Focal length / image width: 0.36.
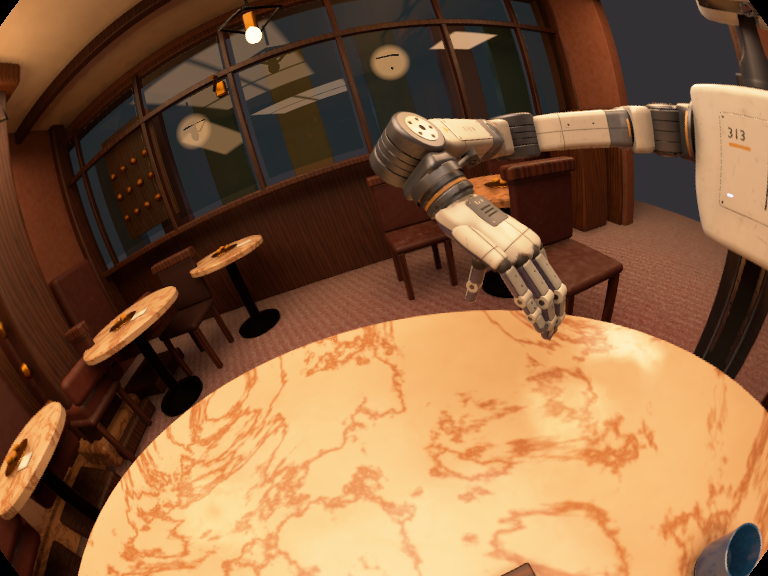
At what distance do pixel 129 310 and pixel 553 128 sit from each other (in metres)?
2.612

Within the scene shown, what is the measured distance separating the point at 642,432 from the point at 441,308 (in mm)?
1729

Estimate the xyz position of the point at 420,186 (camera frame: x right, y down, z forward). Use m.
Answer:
(0.037, -0.104, 0.271)

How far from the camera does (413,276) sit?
2.480m

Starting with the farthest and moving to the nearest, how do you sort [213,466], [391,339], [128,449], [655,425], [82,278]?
[82,278] > [128,449] > [391,339] > [213,466] > [655,425]

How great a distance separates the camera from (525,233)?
0.826ft

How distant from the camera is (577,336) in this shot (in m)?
0.396

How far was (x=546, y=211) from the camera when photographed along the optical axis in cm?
126.9

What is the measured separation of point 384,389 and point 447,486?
7.63 inches

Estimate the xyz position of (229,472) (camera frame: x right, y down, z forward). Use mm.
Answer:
(-242, 289, 325)

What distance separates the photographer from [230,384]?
52.3cm

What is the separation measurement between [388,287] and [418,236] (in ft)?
1.941

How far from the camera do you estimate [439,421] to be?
0.349m

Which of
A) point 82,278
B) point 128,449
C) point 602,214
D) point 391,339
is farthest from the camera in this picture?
point 602,214

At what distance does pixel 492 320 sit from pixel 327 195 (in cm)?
239.9

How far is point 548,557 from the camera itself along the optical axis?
5.81 inches

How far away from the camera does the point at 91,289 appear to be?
159.5cm

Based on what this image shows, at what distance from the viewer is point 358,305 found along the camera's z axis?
89.66 inches

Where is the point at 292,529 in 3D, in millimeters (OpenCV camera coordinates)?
(-112, 296, 240)

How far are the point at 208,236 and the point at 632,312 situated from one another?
367.7 cm

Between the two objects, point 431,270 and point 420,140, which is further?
point 431,270

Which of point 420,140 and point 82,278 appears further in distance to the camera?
point 82,278
